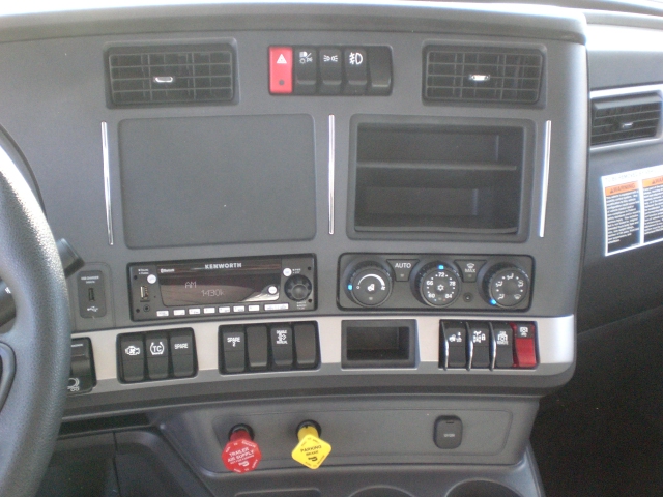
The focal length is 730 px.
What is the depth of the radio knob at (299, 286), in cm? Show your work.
Edges: (284, 288), (312, 288)
True span ≈ 2.7 cm
Span in pixels = 312 - 284 = 28 px
Distance from the camera = focal length * true span / span in pixels = 730 * 2.7 / 28 = 70.4 cm
